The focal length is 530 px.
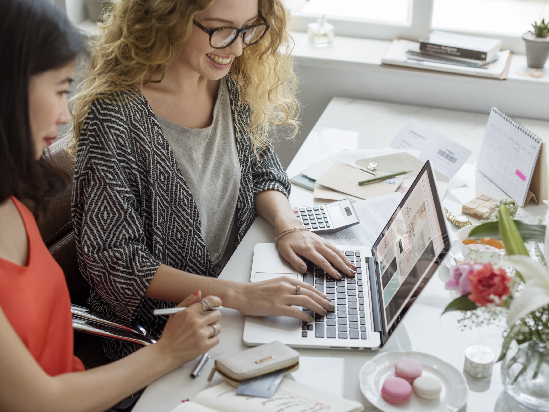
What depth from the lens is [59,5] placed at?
7.39 ft

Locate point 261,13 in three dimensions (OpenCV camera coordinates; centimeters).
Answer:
(-3, -46, 126)

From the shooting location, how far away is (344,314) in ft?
3.25

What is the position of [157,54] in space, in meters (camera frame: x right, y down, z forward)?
(-0.25, -0.33, 1.14)

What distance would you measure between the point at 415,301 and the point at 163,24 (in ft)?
2.45

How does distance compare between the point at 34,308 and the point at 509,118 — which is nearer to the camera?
the point at 34,308

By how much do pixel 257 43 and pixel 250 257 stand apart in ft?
1.89

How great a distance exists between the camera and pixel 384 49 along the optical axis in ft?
7.02

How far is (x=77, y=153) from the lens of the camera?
1.11 metres

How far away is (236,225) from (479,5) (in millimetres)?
1411

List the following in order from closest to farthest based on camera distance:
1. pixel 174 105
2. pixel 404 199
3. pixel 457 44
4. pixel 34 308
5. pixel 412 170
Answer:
pixel 34 308
pixel 404 199
pixel 174 105
pixel 412 170
pixel 457 44

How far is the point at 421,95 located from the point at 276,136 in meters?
0.62

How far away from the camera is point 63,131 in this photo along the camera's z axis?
88.5 inches

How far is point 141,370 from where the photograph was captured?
0.86 metres

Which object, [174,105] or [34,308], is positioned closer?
[34,308]

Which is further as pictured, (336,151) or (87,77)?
(336,151)

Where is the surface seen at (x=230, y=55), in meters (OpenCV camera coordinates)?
(-0.10, -0.35, 1.22)

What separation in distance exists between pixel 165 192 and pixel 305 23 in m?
1.41

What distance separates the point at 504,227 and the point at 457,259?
0.46 metres

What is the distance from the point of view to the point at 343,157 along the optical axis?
5.33 feet

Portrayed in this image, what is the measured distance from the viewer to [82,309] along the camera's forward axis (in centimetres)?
113

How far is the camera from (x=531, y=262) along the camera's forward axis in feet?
2.10

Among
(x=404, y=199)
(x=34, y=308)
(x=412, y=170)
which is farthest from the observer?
(x=412, y=170)
